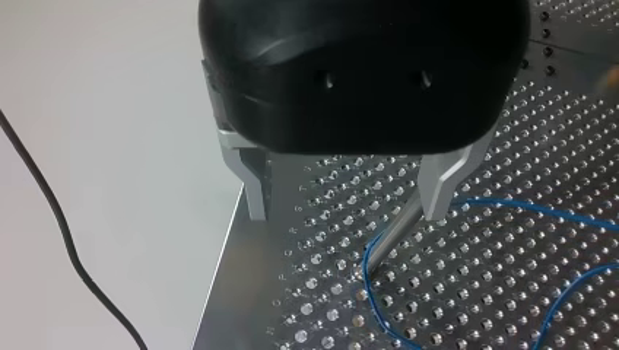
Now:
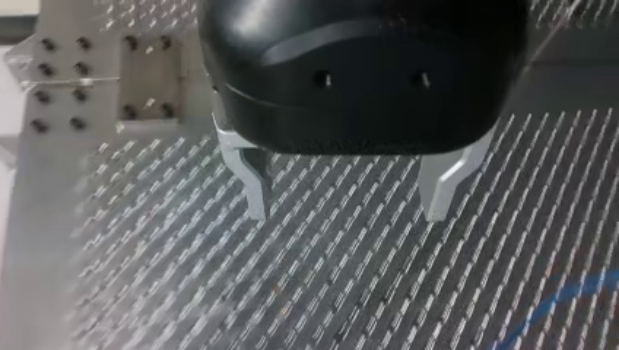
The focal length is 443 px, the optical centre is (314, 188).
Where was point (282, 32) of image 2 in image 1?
moved
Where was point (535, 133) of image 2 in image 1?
out of view
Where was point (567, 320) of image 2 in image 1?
out of view
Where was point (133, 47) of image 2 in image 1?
out of view
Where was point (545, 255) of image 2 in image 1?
out of view
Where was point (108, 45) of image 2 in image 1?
out of view
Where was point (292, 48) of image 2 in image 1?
moved
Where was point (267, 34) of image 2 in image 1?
moved
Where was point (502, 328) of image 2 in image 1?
out of view
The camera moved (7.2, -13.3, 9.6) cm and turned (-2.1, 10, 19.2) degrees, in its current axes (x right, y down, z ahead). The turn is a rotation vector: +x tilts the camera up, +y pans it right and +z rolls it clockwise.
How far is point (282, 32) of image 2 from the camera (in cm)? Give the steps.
Same point in image 1: it moved, so can't triangulate
Estimated depth ≈ 7.0 cm
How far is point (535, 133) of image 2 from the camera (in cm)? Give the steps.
Same point in image 1: out of view, so can't triangulate
Estimated depth ≈ 44.0 cm
